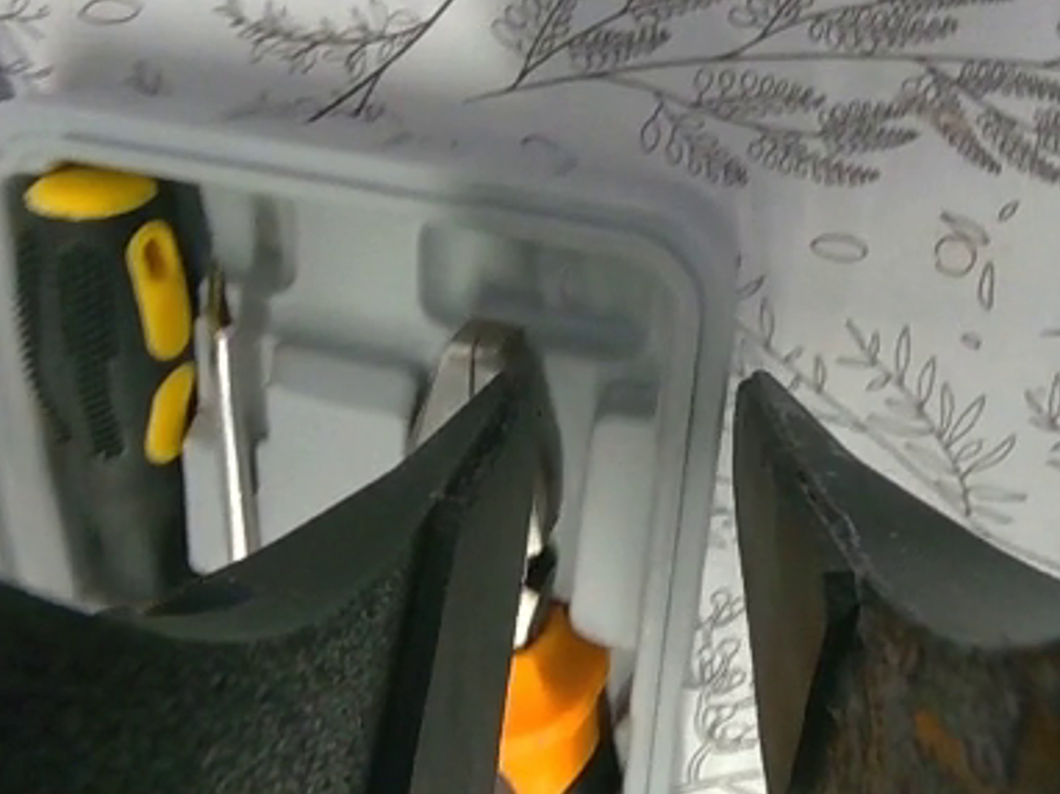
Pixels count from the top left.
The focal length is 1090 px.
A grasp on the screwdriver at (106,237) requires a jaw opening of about 2.6 centimeters.
